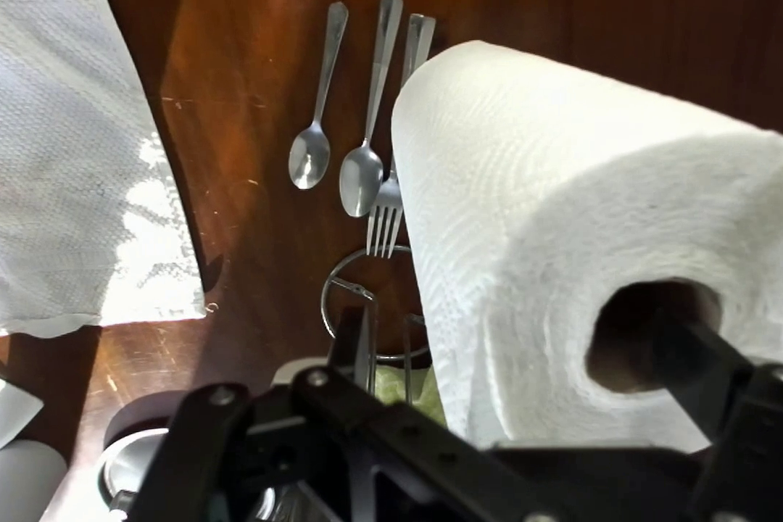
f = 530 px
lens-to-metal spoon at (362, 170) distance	16 inches
